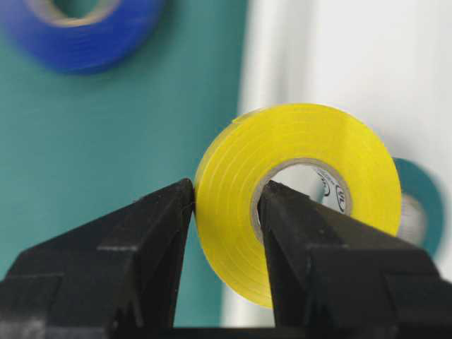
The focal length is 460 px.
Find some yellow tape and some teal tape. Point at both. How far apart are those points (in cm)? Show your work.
Yellow tape: at (286, 134), depth ≈ 14.0 cm
Teal tape: at (418, 185), depth ≈ 23.9 cm
Gap in the image plane ≈ 8.4 cm
Depth gap = 23.9 - 14.0 = 9.9 cm
Distance = √(gap in the image plane² + depth gap²) = √(8.4² + 9.9²) = 13.0 cm
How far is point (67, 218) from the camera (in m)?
0.228
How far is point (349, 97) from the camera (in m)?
0.247
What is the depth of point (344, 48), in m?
0.245
